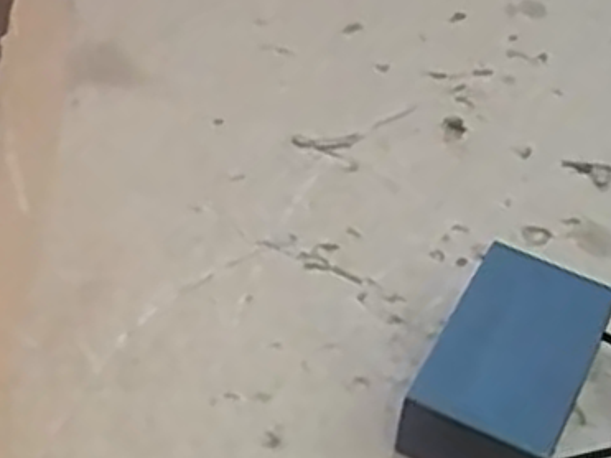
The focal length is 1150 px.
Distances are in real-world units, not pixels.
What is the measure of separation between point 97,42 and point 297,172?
7.1cm

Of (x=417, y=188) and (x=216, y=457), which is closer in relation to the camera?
(x=216, y=457)

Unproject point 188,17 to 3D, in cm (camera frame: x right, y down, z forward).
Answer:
(-3.2, -5.9, 32.0)

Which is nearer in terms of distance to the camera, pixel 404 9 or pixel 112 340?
pixel 112 340

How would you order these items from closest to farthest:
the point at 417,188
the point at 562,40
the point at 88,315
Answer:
the point at 88,315, the point at 417,188, the point at 562,40

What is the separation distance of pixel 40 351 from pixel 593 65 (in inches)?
6.68

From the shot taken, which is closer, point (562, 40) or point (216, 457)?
point (216, 457)

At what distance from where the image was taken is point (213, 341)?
24.3cm

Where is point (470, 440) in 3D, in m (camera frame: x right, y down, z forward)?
(0.031, 0.040, 0.213)

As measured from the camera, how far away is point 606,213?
0.908 feet

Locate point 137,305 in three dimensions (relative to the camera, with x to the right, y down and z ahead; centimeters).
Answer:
(-3.6, 1.6, 24.9)

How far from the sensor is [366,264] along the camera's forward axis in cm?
26.0

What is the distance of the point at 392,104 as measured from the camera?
301mm

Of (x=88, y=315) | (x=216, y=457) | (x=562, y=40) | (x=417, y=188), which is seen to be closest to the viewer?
(x=216, y=457)

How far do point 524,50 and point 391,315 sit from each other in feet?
0.347

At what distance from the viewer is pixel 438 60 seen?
31.3 centimetres

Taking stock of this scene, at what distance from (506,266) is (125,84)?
114 mm

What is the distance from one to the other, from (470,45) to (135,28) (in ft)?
0.302

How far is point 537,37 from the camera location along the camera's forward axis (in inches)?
12.64

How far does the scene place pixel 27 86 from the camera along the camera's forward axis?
0.294 m

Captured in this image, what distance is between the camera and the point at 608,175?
0.284m

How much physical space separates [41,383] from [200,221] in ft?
0.181

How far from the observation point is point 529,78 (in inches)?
12.24
